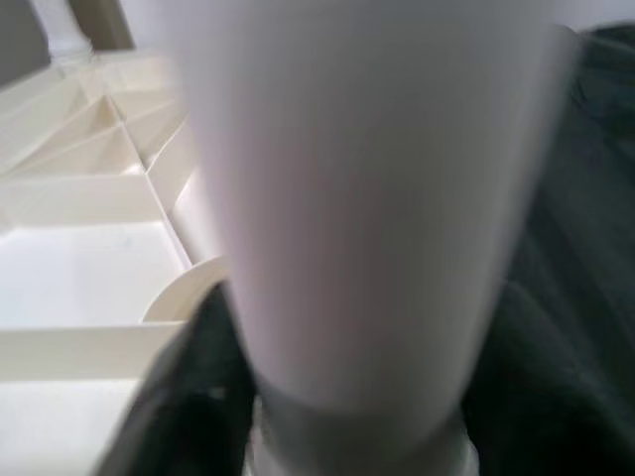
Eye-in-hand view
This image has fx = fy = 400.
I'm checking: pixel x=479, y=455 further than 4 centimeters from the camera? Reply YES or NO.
YES
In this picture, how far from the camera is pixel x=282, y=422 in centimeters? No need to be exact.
Estimated at 6 centimeters.
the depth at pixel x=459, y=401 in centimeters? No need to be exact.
The depth is 6 centimeters.
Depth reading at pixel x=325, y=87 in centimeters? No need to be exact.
It's about 4 centimeters away.
